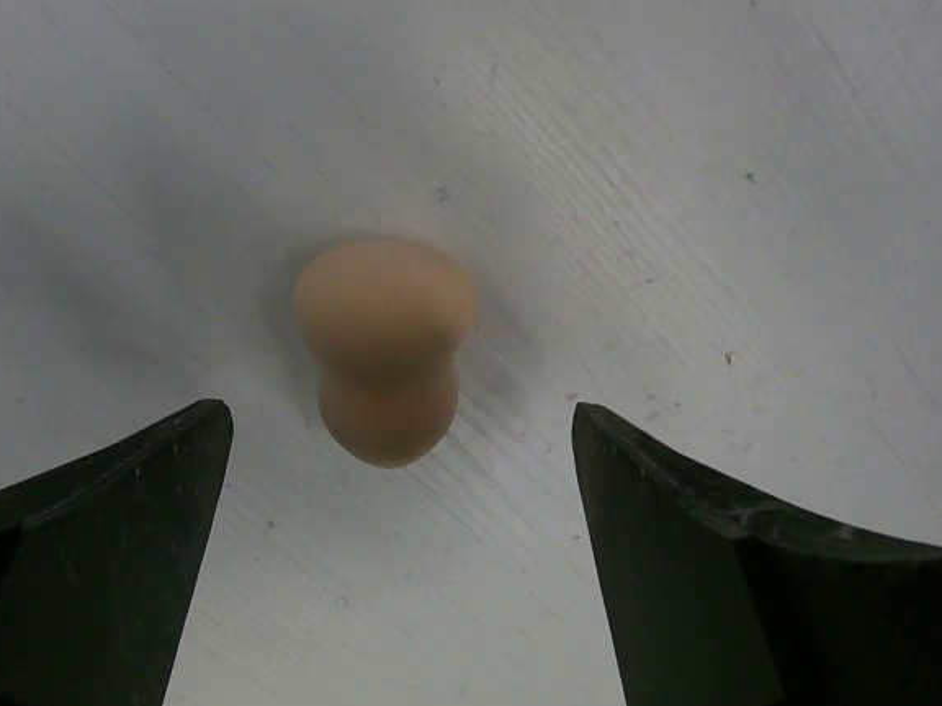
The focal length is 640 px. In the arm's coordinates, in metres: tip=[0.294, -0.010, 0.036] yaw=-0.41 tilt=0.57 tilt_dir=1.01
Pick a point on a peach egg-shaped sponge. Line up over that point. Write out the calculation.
Peach egg-shaped sponge: pixel (386, 347)
Going straight down, the gripper lands at: (397, 412)
Error right in the picture: about -0.002 m
Error up in the picture: about 0.015 m
Picture right, in the arm's axes = (cos(yaw), sin(yaw)) = (cos(-0.41), sin(-0.41)) = (0.917, -0.399)
Picture up, in the arm's axes = (-sin(yaw), cos(yaw)) = (0.399, 0.917)
Move = error right * picture right + error up * picture up = -0.002 * (0.917, -0.399) + 0.015 * (0.399, 0.917) = (0.004, 0.015) m
New position = tip + move = (0.294, -0.010) + (0.004, 0.015) = (0.298, 0.005) m
Length of the move = sqrt(0.004^2 + 0.015^2) = 0.016 m
Lined up before moving (within 0.02 m)? 0.016 < 0.02, so yes
